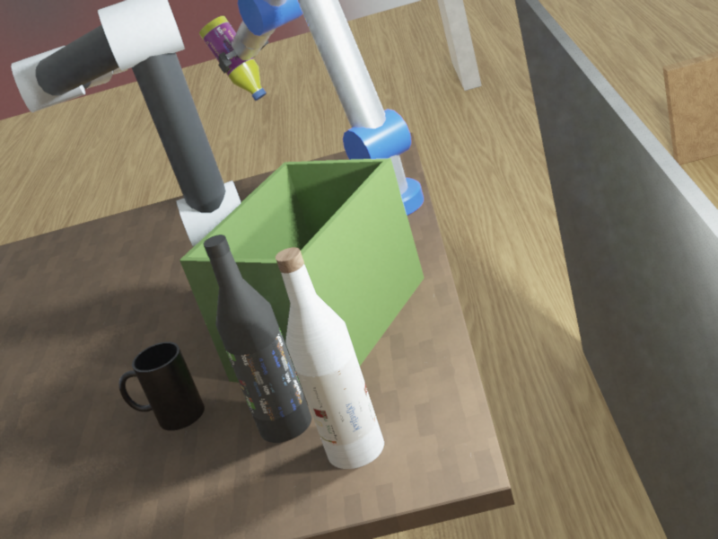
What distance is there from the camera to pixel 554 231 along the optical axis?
10.035 feet

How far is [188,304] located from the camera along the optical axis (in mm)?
1783

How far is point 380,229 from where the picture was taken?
1.512m

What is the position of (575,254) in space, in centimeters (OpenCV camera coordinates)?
(47.0, -3.2, 216.7)

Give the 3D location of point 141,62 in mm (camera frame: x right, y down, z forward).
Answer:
(-321, -305, 1473)

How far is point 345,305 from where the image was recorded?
1.435 metres

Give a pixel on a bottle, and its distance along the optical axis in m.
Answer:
[328, 371], 1.205 m

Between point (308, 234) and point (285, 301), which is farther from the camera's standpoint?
point (308, 234)

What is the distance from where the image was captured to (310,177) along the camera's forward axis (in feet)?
5.312

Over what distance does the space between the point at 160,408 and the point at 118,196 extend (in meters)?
3.015

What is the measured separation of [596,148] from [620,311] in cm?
33.3

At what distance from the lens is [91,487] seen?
1.393 metres

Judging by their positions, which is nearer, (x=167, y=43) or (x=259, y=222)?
(x=167, y=43)

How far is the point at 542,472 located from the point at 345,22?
1064 mm

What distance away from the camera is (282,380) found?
132.6 centimetres

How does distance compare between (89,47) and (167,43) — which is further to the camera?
(89,47)

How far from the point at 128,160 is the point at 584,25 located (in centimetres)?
220.0

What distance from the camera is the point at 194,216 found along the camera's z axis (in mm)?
1636
